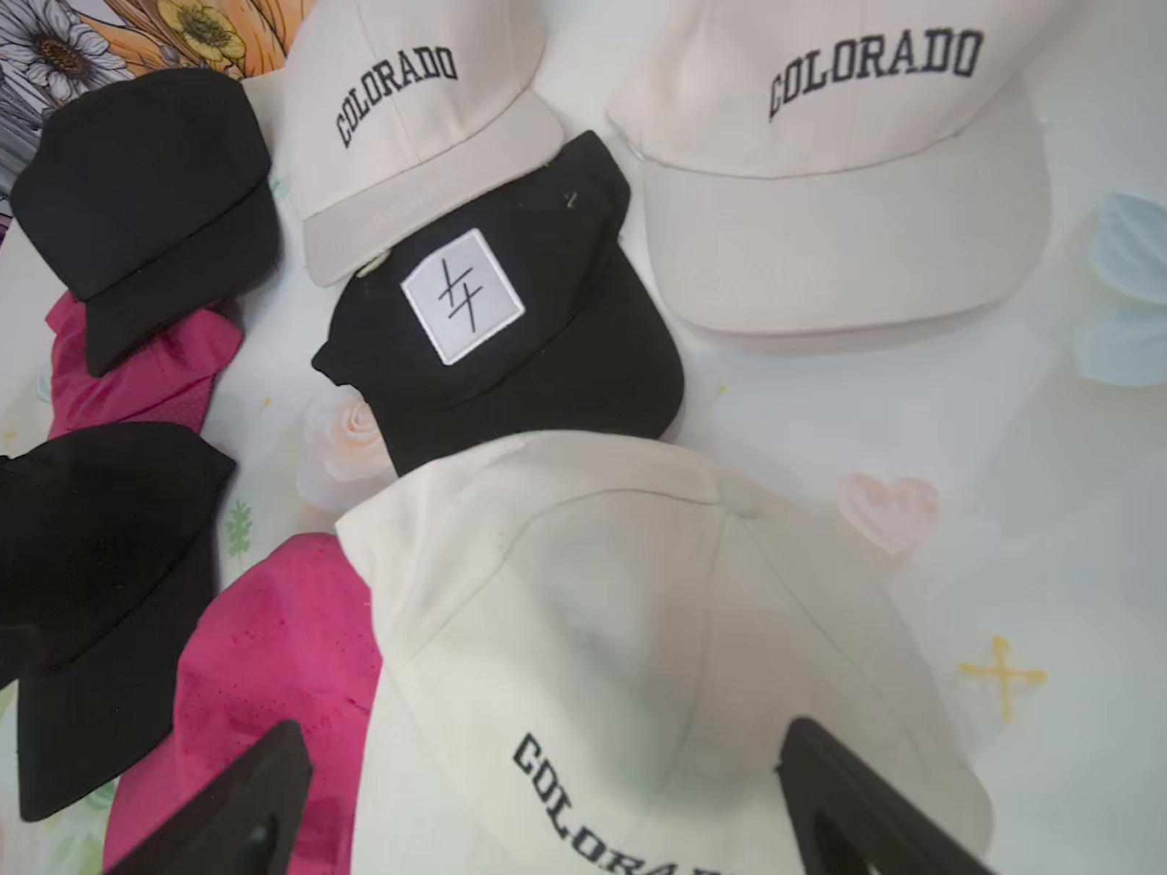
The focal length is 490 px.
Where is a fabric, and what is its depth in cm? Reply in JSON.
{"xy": [418, 119], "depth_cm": 29.8}
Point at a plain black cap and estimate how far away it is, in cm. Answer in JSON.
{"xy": [68, 542], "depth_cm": 30.2}
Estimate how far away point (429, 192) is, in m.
0.281
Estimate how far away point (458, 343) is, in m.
0.256
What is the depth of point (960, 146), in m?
0.226
